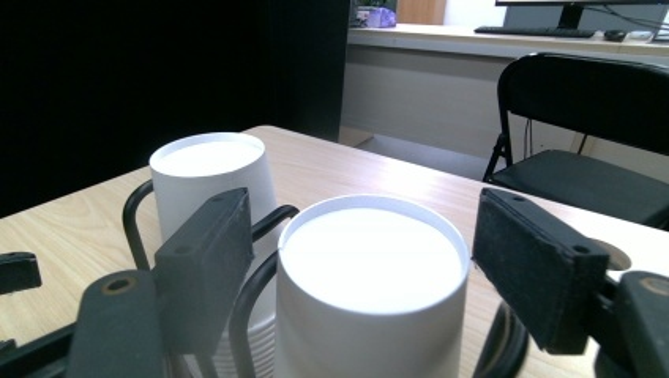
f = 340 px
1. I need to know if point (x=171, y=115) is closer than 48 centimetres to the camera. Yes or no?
No.
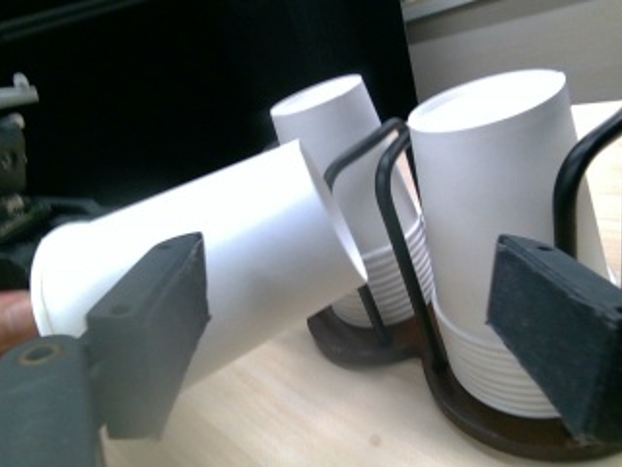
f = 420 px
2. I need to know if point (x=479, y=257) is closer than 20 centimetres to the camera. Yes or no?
Yes.
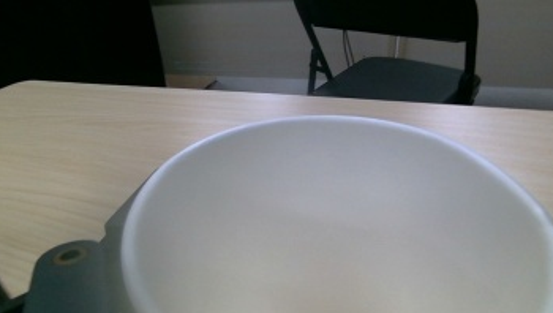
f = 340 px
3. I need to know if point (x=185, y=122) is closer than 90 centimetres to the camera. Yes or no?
Yes.
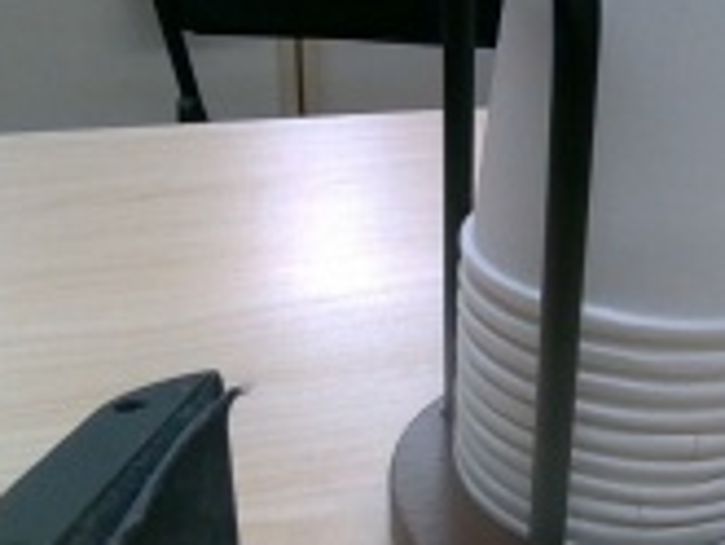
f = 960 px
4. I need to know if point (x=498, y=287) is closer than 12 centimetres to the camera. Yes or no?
No.
